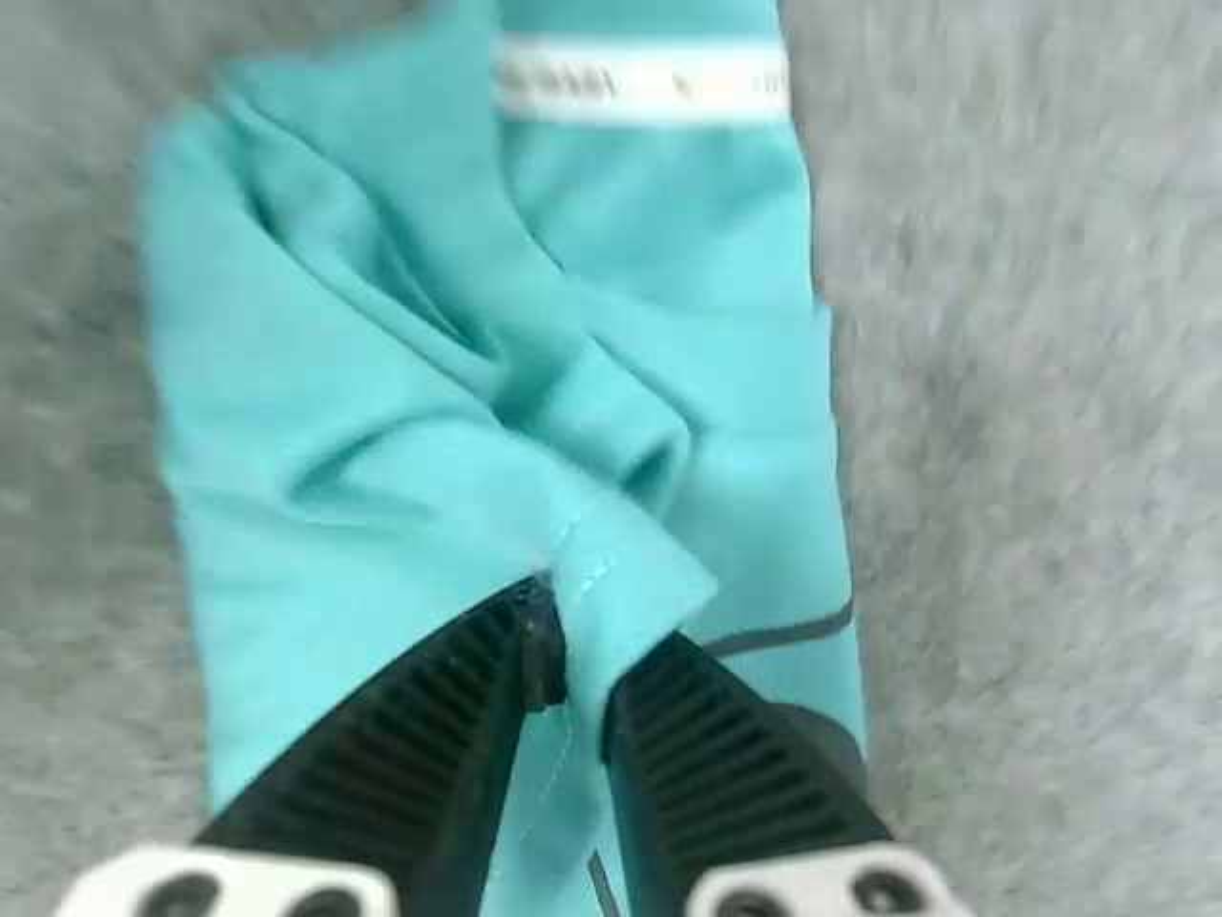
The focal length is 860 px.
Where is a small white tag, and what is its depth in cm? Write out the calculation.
Pixel: (548, 77)
Opposite edges: (496, 78), (786, 85)
Apparent size = sqrt((786 - 496)^2 + (85 - 78)^2) = 290 px
Physical size ≈ 4.7 cm
Distance from the camera = focal length * physical size / apparent size = 860 * 4.7 / 290 = 13.9 cm
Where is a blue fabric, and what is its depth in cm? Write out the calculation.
Pixel: (455, 367)
Opposite edges: (176, 501), (831, 421)
Apparent size = sqrt((831 - 176)^2 + (501 - 421)^2) = 660 px
Physical size ≈ 10.8 cm
Distance from the camera = focal length * physical size / apparent size = 860 * 10.8 / 660 = 14.1 cm
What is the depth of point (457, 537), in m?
0.133
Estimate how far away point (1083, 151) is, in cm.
16.3
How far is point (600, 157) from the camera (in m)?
0.136
